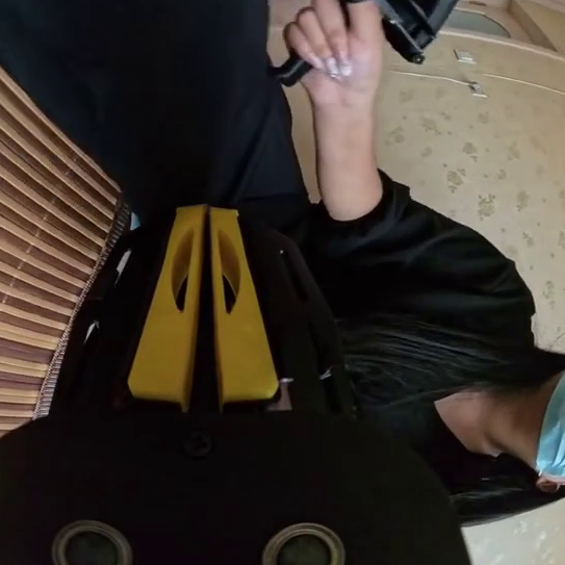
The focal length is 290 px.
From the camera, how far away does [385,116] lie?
3.607ft

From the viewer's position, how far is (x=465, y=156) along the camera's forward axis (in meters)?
0.994

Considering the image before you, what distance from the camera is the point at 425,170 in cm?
101.1

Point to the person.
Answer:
(435,320)

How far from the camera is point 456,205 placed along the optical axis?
3.135 feet

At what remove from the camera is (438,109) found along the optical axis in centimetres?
106.5
